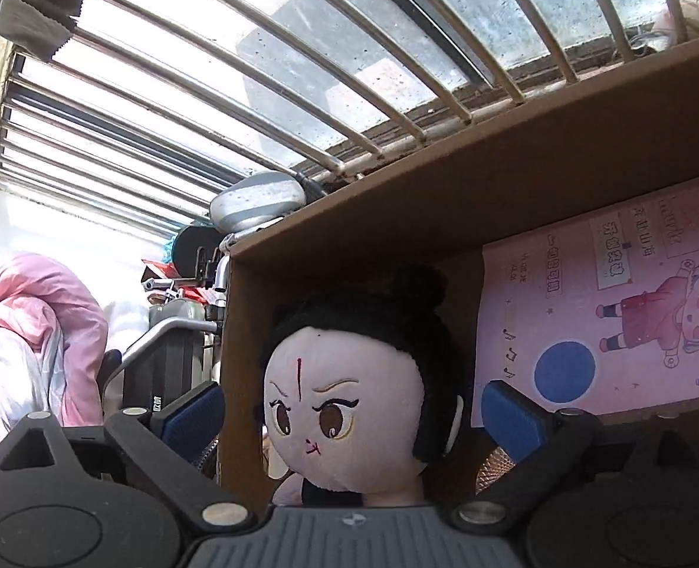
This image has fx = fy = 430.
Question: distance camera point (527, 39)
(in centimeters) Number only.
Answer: 66.2

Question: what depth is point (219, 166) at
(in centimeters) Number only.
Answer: 107.3

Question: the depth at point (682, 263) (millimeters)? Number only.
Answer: 187

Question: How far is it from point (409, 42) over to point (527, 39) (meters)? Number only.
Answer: 0.219

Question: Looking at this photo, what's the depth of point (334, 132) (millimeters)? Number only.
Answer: 906

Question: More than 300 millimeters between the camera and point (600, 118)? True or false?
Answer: false

